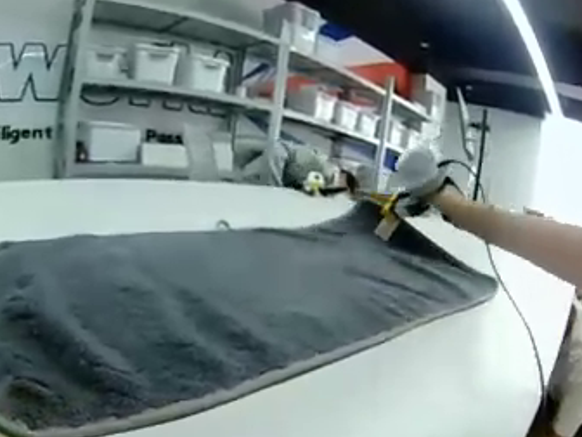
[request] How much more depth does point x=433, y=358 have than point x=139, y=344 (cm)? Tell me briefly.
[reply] Point x=433, y=358 sits deeper in the scene than point x=139, y=344, by 8.3 centimeters.
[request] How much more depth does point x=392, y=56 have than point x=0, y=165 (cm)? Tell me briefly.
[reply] Point x=392, y=56 sits deeper in the scene than point x=0, y=165, by 270.6 centimeters.
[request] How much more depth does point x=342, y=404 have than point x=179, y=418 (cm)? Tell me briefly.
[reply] Point x=342, y=404 sits deeper in the scene than point x=179, y=418, by 4.3 centimeters.
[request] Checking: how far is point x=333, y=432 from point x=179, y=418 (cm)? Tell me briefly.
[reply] distance from point x=333, y=432 to point x=179, y=418 is roughly 8.6 centimeters
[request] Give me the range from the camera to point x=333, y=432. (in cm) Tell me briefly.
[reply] Looking through the camera, point x=333, y=432 is about 17.7 centimeters away.
